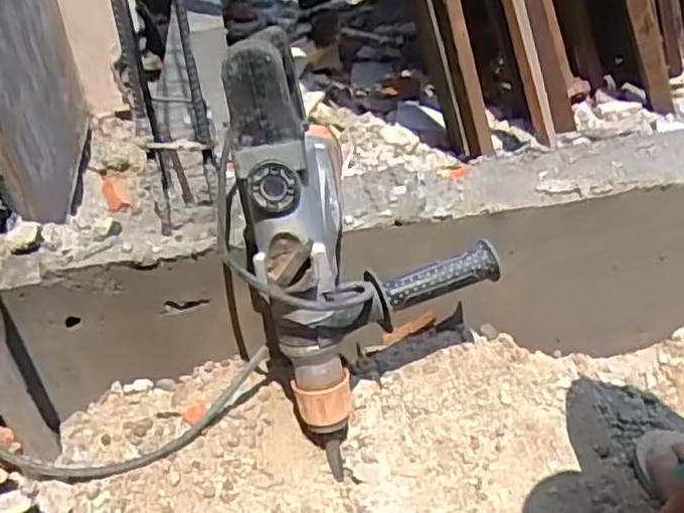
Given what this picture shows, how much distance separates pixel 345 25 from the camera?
5.627ft

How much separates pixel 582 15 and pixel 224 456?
105.4 cm

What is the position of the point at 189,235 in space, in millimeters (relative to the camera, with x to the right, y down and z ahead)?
(-156, -21, 718)

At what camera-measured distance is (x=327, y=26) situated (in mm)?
1744

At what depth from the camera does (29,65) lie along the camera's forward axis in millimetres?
1143

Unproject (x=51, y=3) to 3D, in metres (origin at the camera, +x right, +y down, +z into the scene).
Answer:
(-0.566, -0.493, 1.366)

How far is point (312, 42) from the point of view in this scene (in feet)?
5.227

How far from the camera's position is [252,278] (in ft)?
2.008

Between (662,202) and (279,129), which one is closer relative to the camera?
(279,129)

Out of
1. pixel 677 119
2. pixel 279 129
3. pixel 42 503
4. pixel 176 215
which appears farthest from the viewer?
pixel 677 119

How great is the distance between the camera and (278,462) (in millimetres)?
678

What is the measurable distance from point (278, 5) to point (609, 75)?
1.352 meters

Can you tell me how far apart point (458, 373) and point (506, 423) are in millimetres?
74

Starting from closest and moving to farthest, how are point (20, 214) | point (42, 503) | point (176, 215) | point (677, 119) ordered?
point (42, 503)
point (176, 215)
point (20, 214)
point (677, 119)

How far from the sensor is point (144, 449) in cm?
64.7

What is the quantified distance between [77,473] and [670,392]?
65.9cm

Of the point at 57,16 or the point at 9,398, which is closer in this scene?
the point at 9,398

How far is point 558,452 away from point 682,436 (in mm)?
139

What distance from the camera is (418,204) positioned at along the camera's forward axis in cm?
76.1

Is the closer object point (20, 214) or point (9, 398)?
point (9, 398)

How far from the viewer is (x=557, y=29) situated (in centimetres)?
119.3

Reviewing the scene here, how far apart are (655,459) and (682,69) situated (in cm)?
90.5

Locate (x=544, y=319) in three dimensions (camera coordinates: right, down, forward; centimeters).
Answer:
(24.2, 7.5, 84.1)
